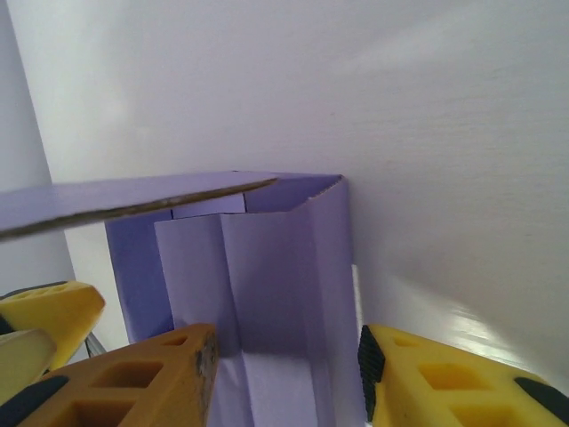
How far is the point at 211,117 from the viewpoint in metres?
0.176

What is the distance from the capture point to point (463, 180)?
0.296ft

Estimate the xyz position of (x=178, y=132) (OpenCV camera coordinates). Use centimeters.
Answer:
(-6.5, -4.8, 20.7)

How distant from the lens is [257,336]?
0.285 ft

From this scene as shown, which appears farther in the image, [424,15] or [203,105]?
[203,105]

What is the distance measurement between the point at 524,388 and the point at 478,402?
0.010m

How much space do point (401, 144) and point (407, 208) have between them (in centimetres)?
1.9

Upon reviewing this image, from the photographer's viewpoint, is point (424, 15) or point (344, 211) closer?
point (424, 15)

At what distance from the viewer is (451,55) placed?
0.086 m

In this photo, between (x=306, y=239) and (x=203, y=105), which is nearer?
(x=306, y=239)

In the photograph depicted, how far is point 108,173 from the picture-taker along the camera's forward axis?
1.119 ft

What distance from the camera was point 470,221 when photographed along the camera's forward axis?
0.091 meters

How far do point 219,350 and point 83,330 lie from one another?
0.576 feet

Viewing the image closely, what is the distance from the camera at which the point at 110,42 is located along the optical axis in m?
0.259

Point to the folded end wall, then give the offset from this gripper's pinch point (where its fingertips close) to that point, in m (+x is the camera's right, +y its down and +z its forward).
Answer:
(268,268), offset (-0.005, -0.023, -0.012)

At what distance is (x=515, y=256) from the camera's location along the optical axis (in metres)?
0.085

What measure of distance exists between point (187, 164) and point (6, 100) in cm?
55.4

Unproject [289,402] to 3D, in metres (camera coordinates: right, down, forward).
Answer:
(0.001, 0.048, 0.088)
